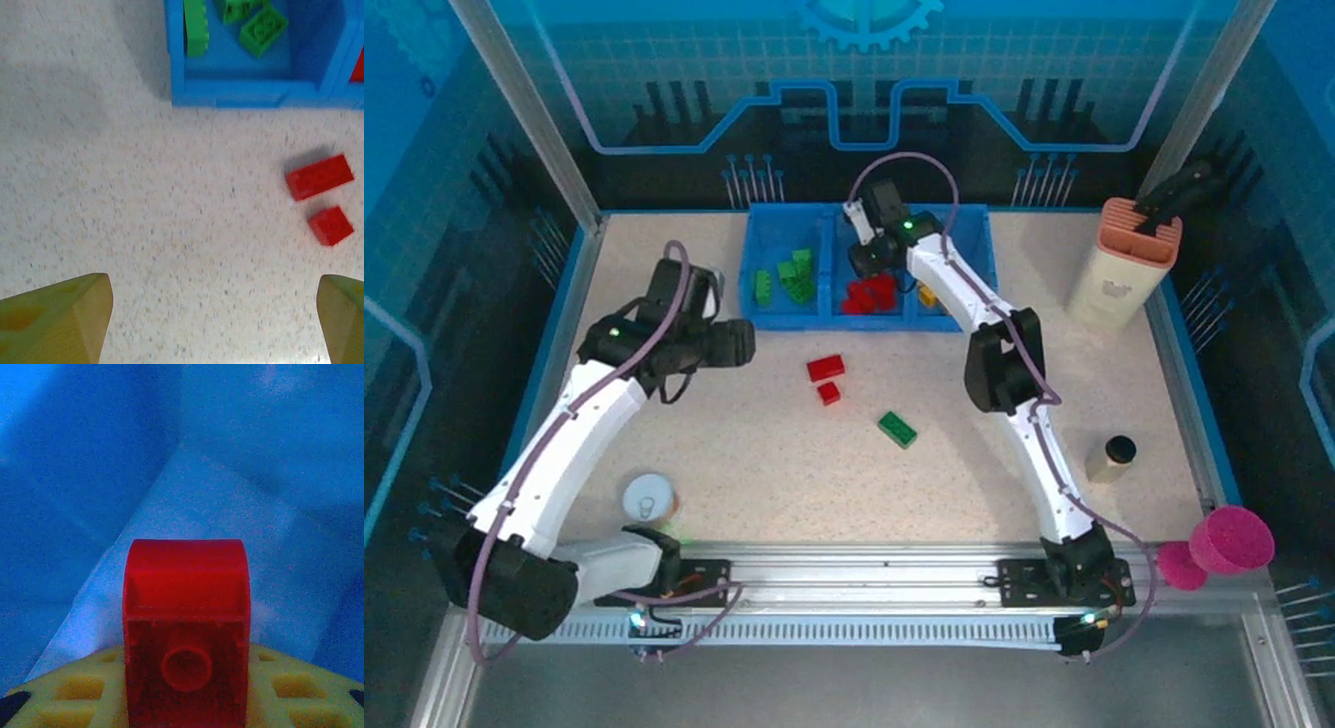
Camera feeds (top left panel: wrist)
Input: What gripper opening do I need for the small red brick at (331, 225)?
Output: 3.7 cm
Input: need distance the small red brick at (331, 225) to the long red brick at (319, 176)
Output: 5.1 cm
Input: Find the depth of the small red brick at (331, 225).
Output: 29.7 cm
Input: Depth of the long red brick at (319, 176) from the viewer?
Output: 30.5 cm
